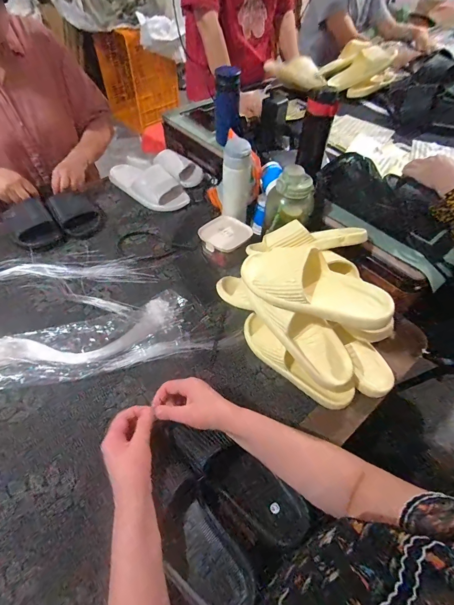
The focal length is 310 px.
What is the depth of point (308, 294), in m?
0.472
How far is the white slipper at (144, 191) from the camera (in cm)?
90.3
